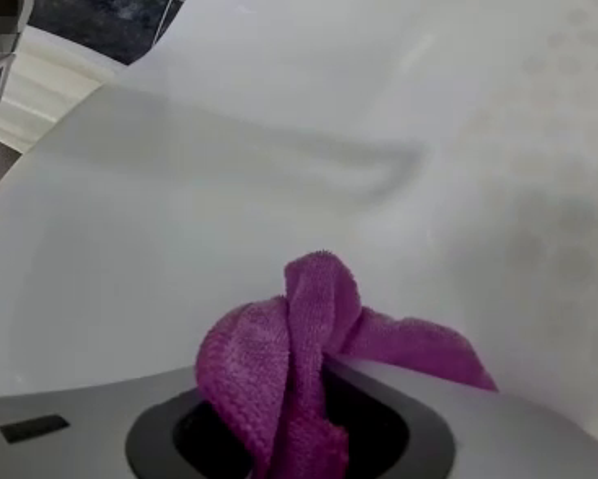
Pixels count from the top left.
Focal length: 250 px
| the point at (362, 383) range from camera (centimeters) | 8 |
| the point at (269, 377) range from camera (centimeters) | 8 |
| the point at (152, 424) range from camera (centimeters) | 5 |
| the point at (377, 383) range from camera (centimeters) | 7 |
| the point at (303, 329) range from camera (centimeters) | 10 |
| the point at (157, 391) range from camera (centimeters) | 7 |
